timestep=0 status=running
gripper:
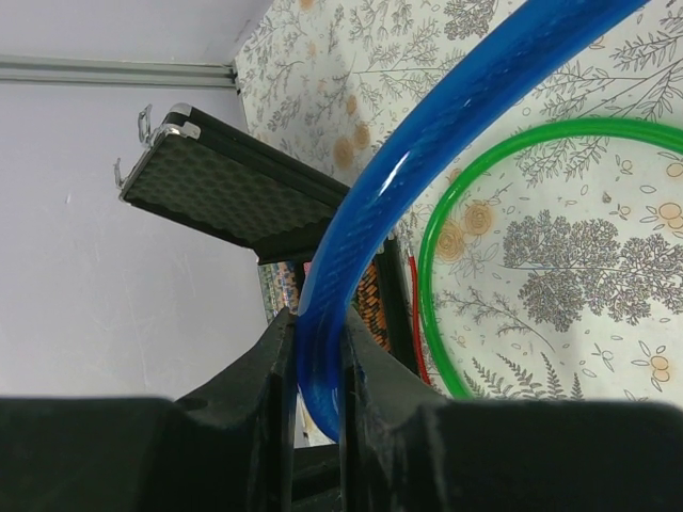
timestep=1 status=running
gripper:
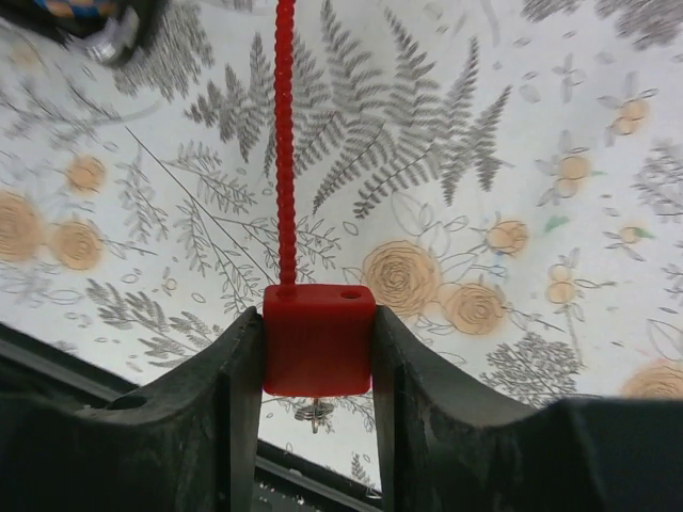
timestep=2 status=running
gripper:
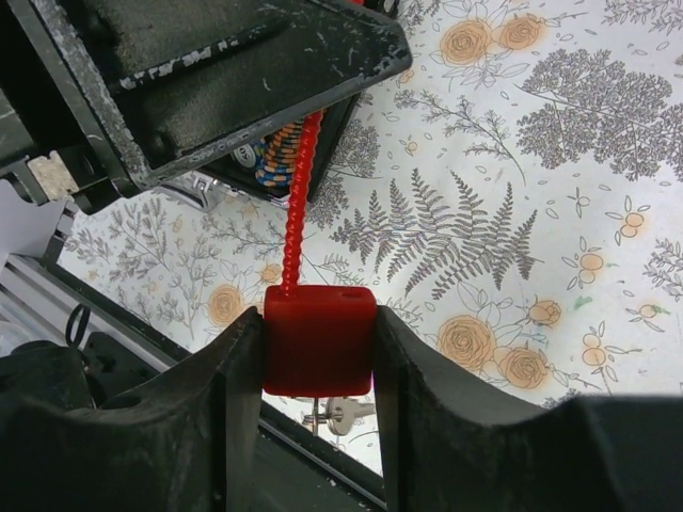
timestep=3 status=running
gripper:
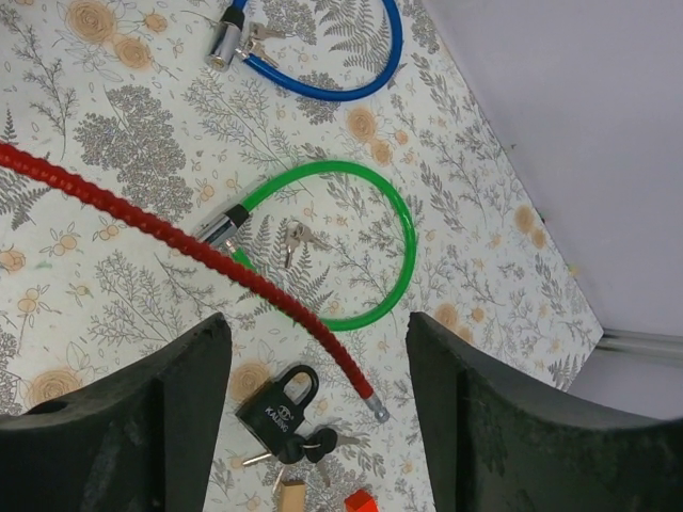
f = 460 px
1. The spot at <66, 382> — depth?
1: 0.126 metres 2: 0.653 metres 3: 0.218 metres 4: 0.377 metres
4
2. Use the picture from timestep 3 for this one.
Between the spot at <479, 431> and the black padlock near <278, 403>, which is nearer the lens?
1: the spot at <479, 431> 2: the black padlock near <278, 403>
1
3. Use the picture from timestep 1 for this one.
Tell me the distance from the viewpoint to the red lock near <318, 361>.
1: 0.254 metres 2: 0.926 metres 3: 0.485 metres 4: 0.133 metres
4
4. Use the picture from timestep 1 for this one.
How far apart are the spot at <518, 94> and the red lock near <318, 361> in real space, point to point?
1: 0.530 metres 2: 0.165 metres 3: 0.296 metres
2
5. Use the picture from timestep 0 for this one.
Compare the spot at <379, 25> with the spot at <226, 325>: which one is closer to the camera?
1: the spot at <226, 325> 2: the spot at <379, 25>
2
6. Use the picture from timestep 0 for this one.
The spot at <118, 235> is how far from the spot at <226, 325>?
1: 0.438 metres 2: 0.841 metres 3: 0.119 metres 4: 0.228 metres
4
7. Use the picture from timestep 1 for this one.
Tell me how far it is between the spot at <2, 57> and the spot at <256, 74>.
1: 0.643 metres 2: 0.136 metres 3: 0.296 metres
2
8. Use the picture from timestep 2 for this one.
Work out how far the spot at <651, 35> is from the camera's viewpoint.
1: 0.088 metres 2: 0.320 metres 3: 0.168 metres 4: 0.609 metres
2
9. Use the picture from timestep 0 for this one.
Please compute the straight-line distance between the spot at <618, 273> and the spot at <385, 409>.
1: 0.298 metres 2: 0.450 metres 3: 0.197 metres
1
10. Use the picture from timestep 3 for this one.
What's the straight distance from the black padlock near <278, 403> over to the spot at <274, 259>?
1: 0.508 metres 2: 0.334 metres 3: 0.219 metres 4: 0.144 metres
4
